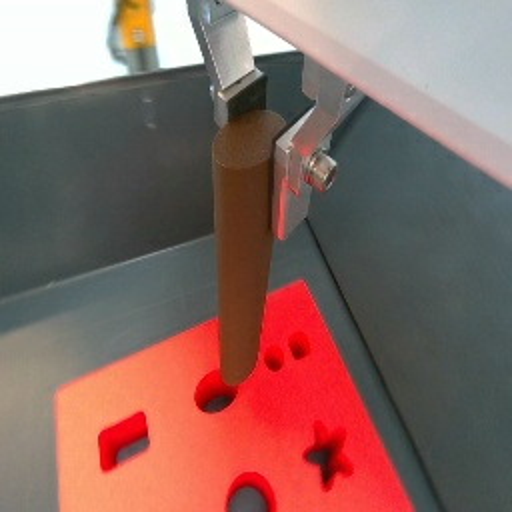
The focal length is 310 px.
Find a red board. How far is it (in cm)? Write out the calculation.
Location: (301, 399)
Edges: (57, 397), (359, 397)
Apparent span = 359 − 57 = 302 px
Actual span ≈ 24.4 cm
Depth = focal length × actual span ÷ apparent span = 310 × 24.4 ÷ 302 = 25.0 cm
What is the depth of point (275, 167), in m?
0.125
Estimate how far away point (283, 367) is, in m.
0.274
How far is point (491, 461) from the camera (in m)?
0.249
